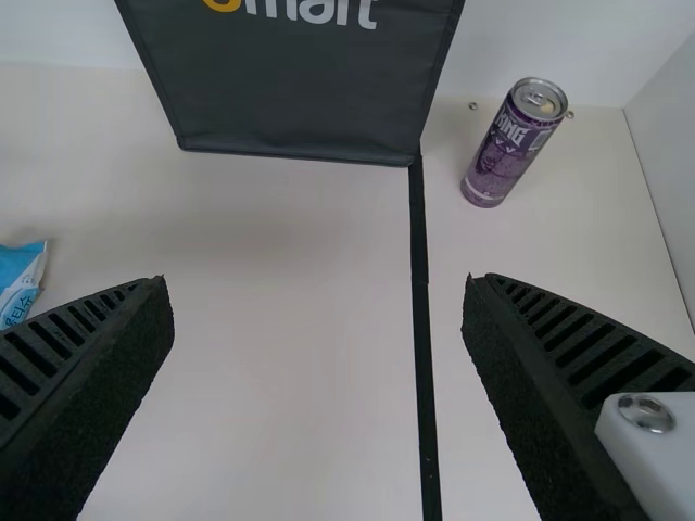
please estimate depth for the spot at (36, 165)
approx. 19.9 inches
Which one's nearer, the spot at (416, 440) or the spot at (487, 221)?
the spot at (416, 440)
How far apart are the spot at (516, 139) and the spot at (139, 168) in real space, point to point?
approx. 16.9 inches
